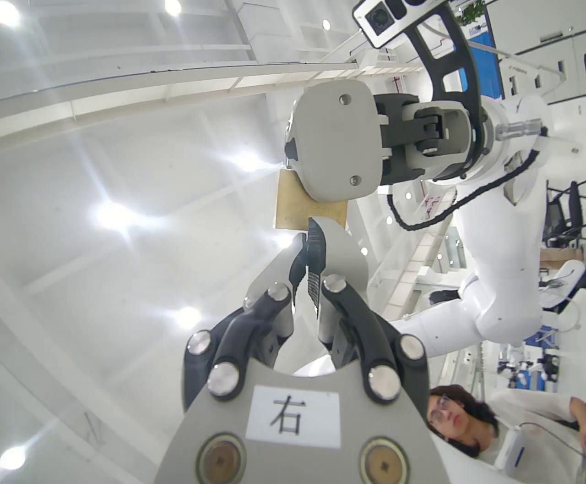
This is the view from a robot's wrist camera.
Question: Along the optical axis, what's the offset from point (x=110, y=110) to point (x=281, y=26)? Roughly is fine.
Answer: By about 128 cm.

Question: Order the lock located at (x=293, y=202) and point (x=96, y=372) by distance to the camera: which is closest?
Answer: That would be the lock located at (x=293, y=202).

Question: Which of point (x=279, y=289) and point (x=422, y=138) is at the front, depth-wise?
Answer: Point (x=279, y=289) sits closer.

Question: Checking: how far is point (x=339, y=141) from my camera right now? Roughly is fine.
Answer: 11 cm or so.

